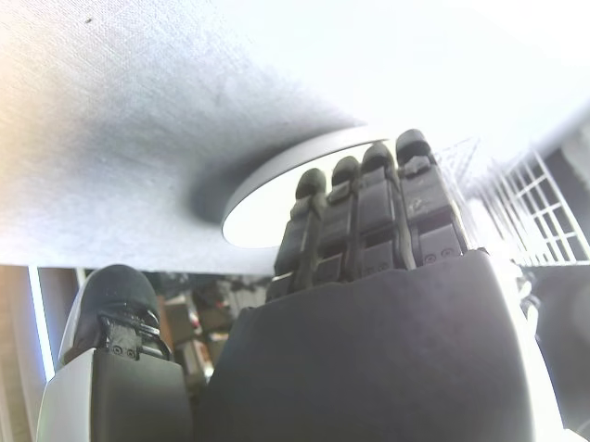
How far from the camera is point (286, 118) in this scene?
0.602ft

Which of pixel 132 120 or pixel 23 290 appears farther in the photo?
pixel 23 290

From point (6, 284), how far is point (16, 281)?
0.053 feet

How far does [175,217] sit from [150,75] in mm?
144

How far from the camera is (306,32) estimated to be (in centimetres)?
13.4

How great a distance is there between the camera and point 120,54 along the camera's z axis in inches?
4.54

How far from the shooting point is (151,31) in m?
0.112

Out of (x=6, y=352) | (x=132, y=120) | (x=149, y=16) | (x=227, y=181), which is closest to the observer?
(x=149, y=16)

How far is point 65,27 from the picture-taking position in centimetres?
10.1

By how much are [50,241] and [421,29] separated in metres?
0.267

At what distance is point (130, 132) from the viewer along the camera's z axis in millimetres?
153

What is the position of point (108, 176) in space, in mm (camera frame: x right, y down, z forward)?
(-104, -25, 178)

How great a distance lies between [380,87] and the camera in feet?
0.619

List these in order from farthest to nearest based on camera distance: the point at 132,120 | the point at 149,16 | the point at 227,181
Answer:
1. the point at 227,181
2. the point at 132,120
3. the point at 149,16

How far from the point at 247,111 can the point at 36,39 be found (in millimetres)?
87

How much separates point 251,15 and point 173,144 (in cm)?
8.0

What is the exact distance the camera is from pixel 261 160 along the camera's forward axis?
218mm

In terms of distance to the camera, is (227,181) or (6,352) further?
(6,352)

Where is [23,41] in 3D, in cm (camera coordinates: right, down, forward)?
(-8.4, -5.6, 10.0)

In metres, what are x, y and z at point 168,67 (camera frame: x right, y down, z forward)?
(-0.050, -0.061, 0.127)

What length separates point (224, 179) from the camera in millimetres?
224
